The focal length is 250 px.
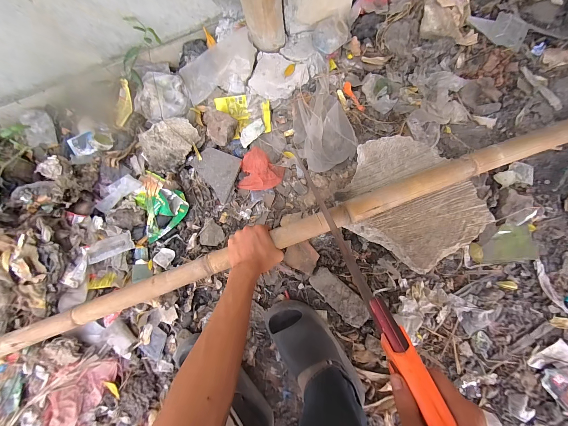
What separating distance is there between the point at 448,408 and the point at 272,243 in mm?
345

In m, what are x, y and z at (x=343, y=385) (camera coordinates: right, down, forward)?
(0.098, 0.286, 0.407)

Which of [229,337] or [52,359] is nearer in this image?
[229,337]

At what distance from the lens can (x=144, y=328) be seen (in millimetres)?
617

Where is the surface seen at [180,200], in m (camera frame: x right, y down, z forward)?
(-0.287, -0.034, 0.677)

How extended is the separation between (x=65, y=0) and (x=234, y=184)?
499 millimetres

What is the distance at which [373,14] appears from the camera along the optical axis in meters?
0.627

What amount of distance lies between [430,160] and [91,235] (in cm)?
85.8

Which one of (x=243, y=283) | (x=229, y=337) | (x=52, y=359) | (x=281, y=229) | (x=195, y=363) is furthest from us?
(x=52, y=359)

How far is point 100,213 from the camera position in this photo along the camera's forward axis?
27.19 inches

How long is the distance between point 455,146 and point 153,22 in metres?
0.799

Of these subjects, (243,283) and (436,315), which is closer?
(243,283)

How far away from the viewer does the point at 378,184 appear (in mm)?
554

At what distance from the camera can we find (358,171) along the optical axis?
0.559 metres

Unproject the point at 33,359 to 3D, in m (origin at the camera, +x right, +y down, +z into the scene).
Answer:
(-0.593, 0.346, 0.580)

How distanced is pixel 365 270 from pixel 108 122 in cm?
82.2

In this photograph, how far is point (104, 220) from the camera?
0.666 m

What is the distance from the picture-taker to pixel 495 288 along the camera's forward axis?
563mm

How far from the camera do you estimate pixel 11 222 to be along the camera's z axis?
0.588m

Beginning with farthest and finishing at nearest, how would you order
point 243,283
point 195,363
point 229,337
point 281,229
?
point 281,229
point 243,283
point 229,337
point 195,363

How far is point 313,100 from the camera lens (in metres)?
0.664

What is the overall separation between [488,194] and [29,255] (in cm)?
110.8
